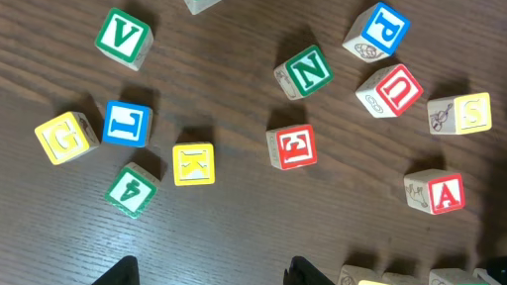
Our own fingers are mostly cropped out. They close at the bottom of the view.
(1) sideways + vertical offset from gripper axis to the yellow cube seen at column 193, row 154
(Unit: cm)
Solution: 1.2 left, 2.9 down
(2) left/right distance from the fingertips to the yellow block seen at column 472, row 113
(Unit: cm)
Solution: 20.9 right
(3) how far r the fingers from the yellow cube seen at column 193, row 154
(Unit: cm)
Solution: 15.0
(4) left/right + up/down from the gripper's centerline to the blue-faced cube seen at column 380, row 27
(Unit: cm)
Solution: 12.9 right, 5.7 up
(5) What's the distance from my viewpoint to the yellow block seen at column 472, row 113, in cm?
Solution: 25.3
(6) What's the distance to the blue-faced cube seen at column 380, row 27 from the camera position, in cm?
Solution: 24.0
